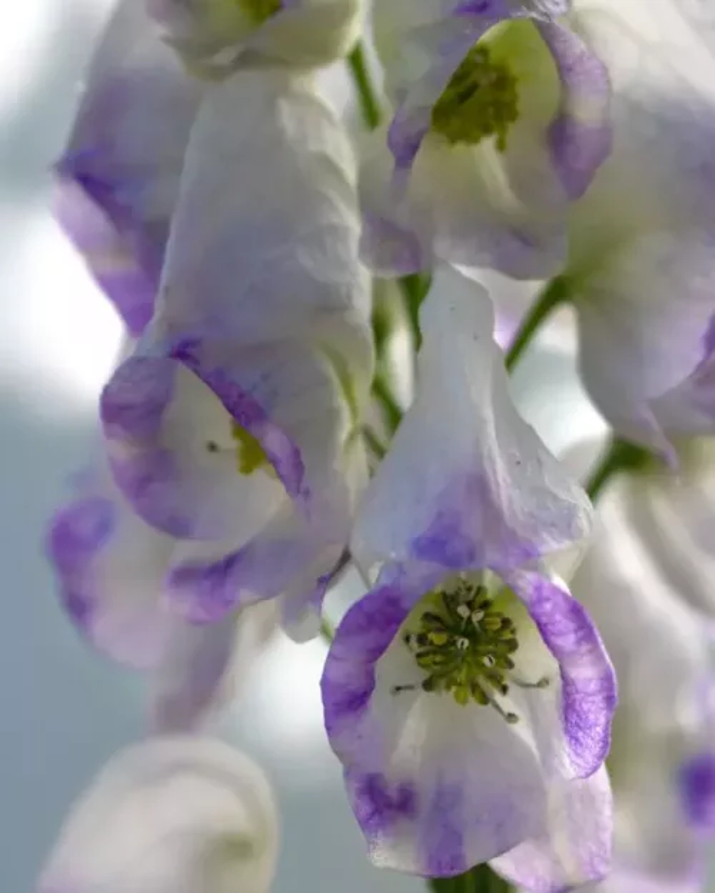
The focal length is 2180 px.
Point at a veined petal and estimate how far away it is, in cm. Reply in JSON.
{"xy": [269, 225], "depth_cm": 14.3}
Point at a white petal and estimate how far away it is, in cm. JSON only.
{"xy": [466, 456], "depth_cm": 13.7}
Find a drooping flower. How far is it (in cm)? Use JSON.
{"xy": [472, 633], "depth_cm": 14.5}
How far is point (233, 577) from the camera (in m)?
0.144
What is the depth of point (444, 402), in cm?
14.1
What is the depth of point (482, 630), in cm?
14.5
